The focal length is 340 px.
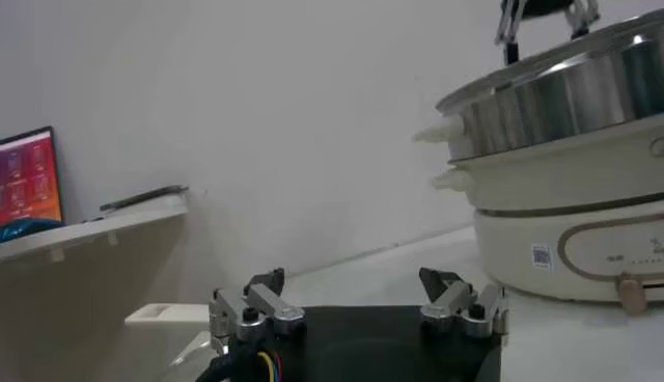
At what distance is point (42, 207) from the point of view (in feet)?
2.729

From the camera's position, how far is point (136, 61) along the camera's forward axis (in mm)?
771

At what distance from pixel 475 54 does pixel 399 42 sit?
15.5cm

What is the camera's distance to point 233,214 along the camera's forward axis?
77.1 centimetres

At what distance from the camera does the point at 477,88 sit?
33.0cm

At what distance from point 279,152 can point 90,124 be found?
0.464 metres

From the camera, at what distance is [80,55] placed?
0.786 metres

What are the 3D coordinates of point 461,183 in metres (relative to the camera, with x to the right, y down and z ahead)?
(0.139, -0.012, 0.377)

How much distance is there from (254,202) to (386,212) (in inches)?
11.49

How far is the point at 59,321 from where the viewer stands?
0.846 meters

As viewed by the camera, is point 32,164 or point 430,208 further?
point 32,164

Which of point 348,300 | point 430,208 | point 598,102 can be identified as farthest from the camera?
point 430,208

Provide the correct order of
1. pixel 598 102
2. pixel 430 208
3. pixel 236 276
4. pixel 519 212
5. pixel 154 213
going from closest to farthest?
pixel 598 102 < pixel 519 212 < pixel 154 213 < pixel 430 208 < pixel 236 276

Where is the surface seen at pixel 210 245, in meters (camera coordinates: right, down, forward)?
(-0.289, 0.118, 0.784)

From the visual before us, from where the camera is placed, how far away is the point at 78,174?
811mm

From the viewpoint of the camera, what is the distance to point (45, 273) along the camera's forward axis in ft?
2.762

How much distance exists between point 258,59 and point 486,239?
596mm

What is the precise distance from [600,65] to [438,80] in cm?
46.1

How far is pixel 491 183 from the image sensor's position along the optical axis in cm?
34.4

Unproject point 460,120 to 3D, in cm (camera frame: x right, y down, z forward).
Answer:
(13.2, -7.8, 36.0)

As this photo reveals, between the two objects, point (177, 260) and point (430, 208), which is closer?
point (430, 208)

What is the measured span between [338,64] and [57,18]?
0.671 m
